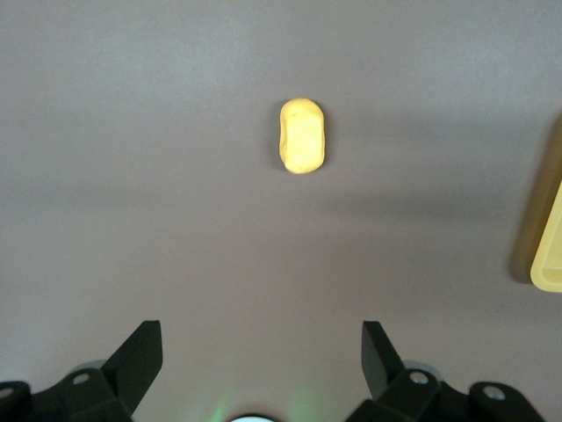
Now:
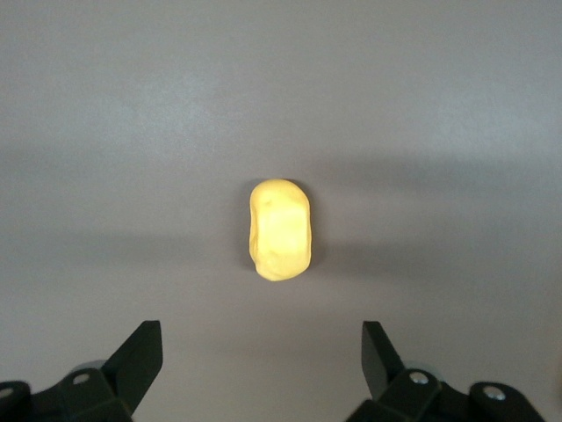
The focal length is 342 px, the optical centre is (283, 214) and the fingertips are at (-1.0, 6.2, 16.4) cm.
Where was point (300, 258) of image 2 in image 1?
[317, 155]
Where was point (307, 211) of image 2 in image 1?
[322, 121]
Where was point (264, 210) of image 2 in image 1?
[291, 120]
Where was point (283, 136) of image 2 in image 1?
[305, 66]
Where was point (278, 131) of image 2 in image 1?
[302, 62]
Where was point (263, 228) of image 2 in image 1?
[290, 133]
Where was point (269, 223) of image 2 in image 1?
[294, 130]
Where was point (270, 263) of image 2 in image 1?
[295, 159]
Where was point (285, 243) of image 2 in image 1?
[306, 145]
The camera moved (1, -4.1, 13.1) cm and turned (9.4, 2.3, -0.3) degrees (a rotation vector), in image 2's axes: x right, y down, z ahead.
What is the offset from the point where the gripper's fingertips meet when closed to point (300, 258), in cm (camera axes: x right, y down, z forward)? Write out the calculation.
In image 1: (317, 155)
Lens distortion: small
Without the rotation = (317, 155) rotated by (-9.4, -2.3, 0.3) degrees = (303, 212)
Disparity in y = 212 - 258 = -46 px
Pixels from centre = 212 - 214 = -2 px
Depth = (focal length * move down - pixels from centre * move ahead) / disparity = (342 * (-4.1) - (-2) * 13.1) / (-46) = (-1402.2 - (-26.2)) / (-46) = -1376 / (-46) = 29.9 cm
Right of the camera = (x - centre x) * depth / focal length = (300 - 283) * 29.9 / 342 = 1.5 cm
Down from the camera = (y - centre y) * depth / focal length = (258 - 214) * 29.9 / 342 = 3.8 cm
Offset = (right, down, depth) - fingertips = (1.5, 3.8, 29.9) - (-1.0, 6.2, 16.4) = (2.5, -2.4, 13.5) cm
Would the fingertips close on that exact spot? no
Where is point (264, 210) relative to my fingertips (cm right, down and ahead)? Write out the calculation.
In image 1: (291, 120)
Lens distortion: small
Without the rotation = (291, 120) rotated by (-9.4, -2.3, 0.3) degrees = (278, 178)
Disparity in y = 178 - 210 = -32 px
Pixels from centre = 178 - 214 = -36 px
Depth = (focal length * move down - pixels from centre * move ahead) / disparity = (342 * (-4.1) - (-36) * 13.1) / (-32) = (-1402.2 - (-471.6)) / (-32) = -930.6 / (-32) = 29.1 cm
Right of the camera = (x - centre x) * depth / focal length = (264 - 283) * 29.1 / 342 = -1.6 cm
Down from the camera = (y - centre y) * depth / focal length = (210 - 214) * 29.1 / 342 = -0.3 cm
Offset = (right, down, depth) - fingertips = (-1.6, -0.3, 29.1) - (-1.0, 6.2, 16.4) = (-0.6, -6.5, 12.7) cm
Would the fingertips close on that exact spot? no
